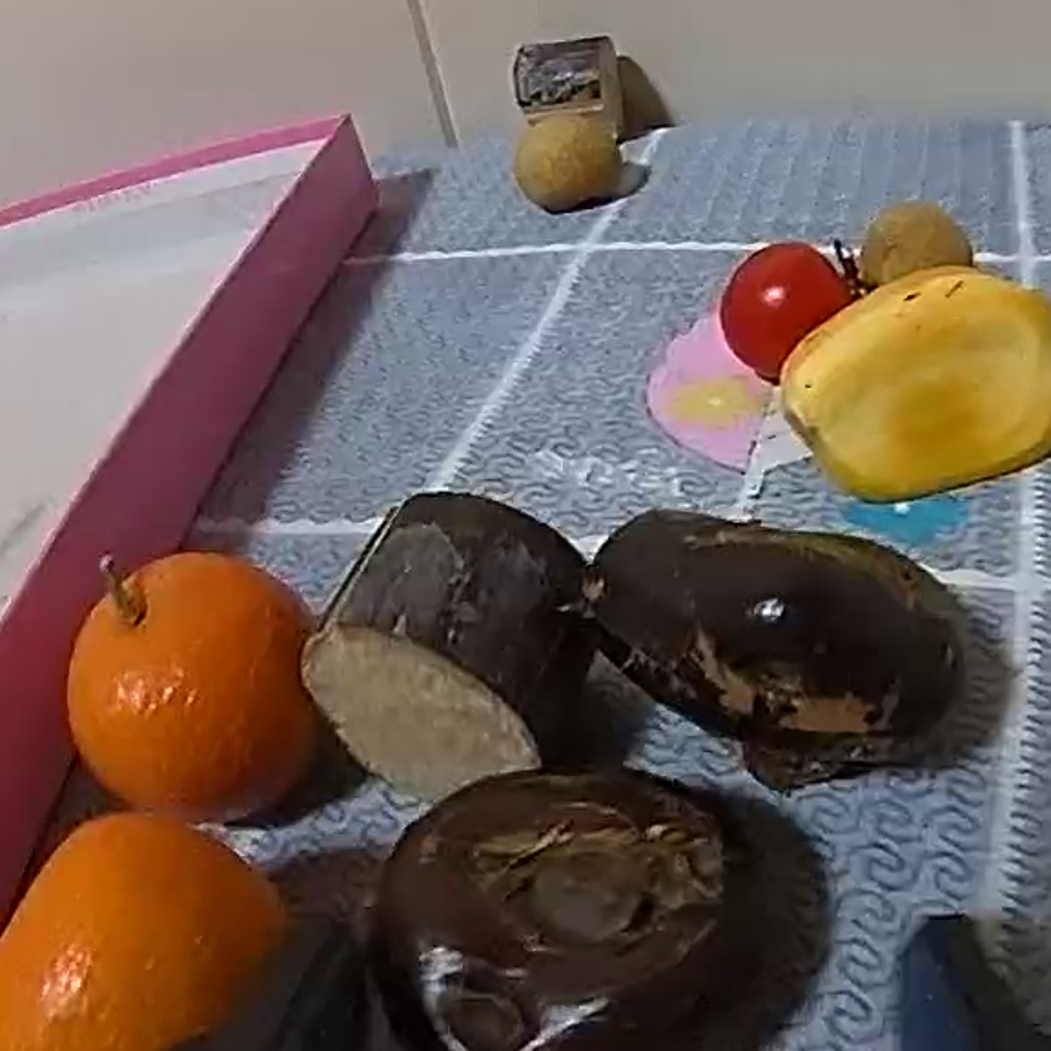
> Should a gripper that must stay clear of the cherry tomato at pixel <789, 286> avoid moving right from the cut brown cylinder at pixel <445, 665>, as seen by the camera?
yes
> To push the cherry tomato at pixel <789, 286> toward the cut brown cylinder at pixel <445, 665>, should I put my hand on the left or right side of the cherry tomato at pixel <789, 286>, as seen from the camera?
right
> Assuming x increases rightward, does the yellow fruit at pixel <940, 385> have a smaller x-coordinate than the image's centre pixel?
no
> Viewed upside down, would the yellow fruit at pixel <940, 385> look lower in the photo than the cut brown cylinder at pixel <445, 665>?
yes
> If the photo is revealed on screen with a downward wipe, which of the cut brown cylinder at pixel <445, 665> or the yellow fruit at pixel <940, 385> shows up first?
the yellow fruit
